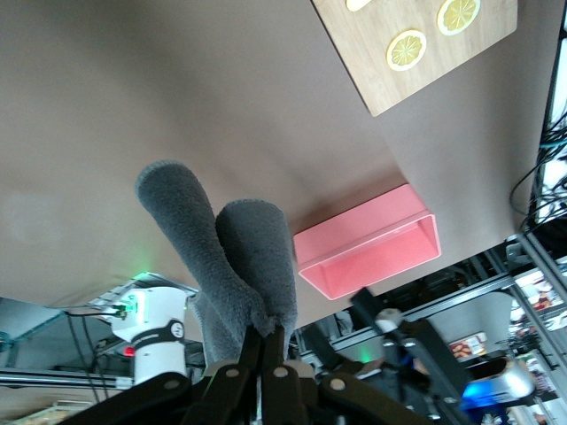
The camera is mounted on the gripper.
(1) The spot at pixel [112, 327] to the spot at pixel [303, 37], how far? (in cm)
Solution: approx 78.9 centimetres
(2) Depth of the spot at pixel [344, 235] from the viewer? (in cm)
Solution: Estimated at 80.7 centimetres.
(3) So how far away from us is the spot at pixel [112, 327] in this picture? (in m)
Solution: Maybe 0.847 metres.
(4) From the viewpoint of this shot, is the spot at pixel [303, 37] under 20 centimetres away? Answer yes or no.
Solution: no
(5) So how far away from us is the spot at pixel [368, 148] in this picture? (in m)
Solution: It's about 0.667 metres away.
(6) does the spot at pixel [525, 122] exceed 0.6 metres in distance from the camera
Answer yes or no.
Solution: yes
